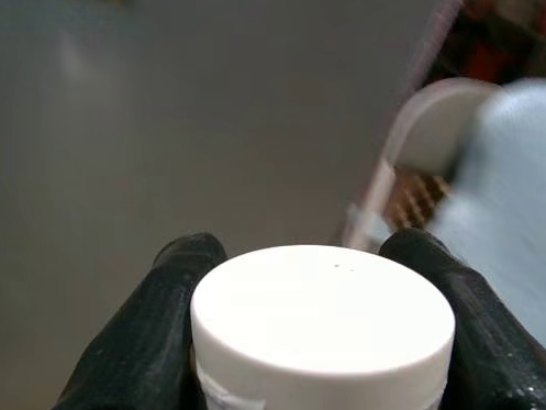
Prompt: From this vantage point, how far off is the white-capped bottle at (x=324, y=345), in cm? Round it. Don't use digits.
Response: Six centimetres.

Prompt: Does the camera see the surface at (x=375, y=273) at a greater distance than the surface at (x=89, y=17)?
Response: No.

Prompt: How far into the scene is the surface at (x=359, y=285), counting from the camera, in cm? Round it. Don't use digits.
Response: Seven centimetres.

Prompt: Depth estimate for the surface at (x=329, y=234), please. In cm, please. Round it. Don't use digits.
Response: Forty-four centimetres.

